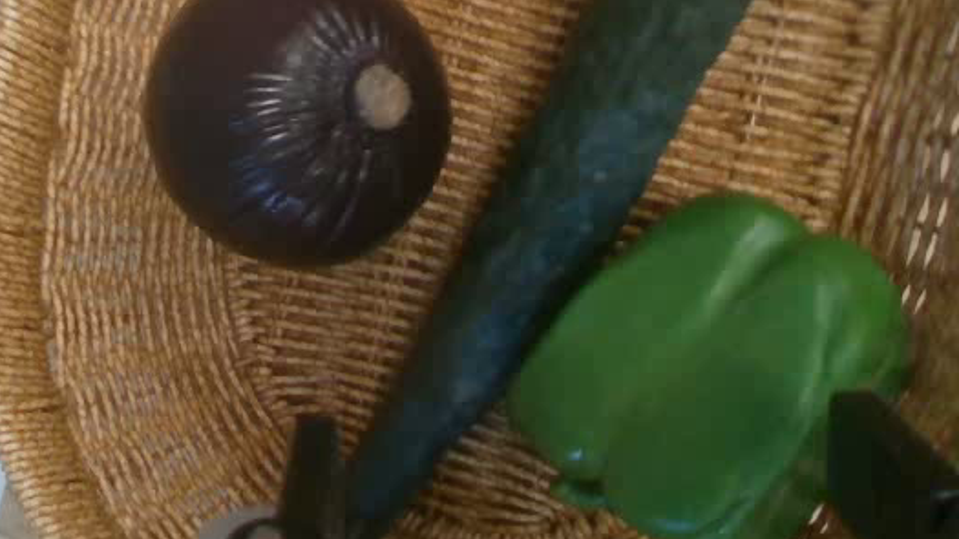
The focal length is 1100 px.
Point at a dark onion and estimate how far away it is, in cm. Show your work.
Location: (296, 108)
Endpoints: (187, 2), (405, 220)
Apparent size = √((405 - 187)² + (220 - 2)²) = 308 px
Physical size ≈ 8.0 cm
Depth = focal length · physical size / apparent size = 1100 · 8.0 / 308 = 28.6 cm
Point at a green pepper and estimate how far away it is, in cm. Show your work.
Location: (711, 377)
Endpoints: (615, 512), (812, 233)
Apparent size = √((812 - 615)² + (512 - 233)²) = 342 px
Physical size ≈ 7.7 cm
Depth = focal length · physical size / apparent size = 1100 · 7.7 / 342 = 24.8 cm
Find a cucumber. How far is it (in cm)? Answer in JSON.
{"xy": [612, 126], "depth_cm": 26.9}
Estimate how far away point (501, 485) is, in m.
0.32
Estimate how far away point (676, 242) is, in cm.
25.3
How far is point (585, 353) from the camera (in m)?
0.26
